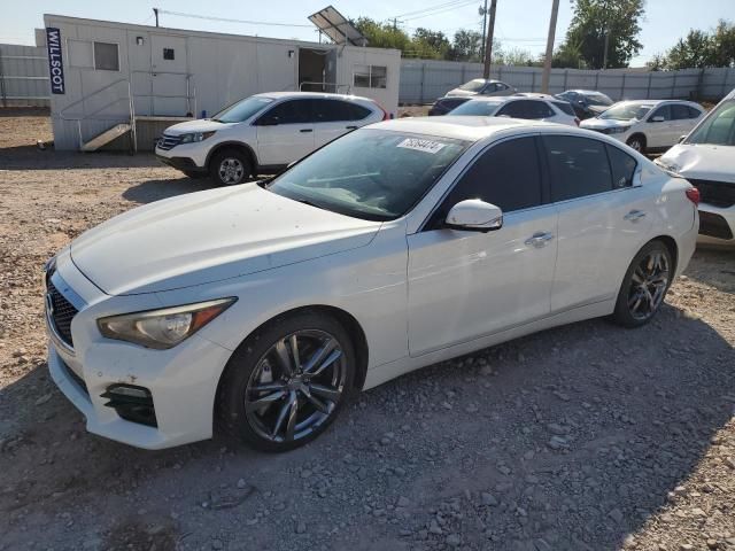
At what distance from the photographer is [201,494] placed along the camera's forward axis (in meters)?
2.84

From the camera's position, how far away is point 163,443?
2.73 metres

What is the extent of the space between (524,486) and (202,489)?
4.95 ft

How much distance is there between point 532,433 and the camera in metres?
3.43

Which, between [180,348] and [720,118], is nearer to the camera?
[180,348]

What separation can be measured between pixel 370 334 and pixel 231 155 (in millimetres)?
8302

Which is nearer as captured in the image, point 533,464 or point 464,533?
point 464,533

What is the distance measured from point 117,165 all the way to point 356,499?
1237cm

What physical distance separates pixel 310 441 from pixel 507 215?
1.75 m

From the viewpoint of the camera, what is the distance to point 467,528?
2.69m

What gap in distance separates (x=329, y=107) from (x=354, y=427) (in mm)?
9174

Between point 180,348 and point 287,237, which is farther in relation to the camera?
point 287,237

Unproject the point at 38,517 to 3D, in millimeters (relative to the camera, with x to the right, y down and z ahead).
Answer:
(-1395, 1025, 2648)

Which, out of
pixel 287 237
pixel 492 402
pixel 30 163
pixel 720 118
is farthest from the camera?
pixel 30 163

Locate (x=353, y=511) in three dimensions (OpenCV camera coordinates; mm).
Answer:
(-64, 1045, 2766)

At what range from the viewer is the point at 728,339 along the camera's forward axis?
4781 mm

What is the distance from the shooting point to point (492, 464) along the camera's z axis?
3.13 metres

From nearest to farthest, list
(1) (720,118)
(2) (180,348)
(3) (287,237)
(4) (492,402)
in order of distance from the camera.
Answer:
(2) (180,348) < (3) (287,237) < (4) (492,402) < (1) (720,118)

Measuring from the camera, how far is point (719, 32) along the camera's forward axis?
55.1 metres

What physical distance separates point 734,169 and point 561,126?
11.5 feet

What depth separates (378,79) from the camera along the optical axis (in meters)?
19.9

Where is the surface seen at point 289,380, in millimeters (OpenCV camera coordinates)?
(-378, 513, 3047)

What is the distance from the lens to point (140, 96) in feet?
53.7
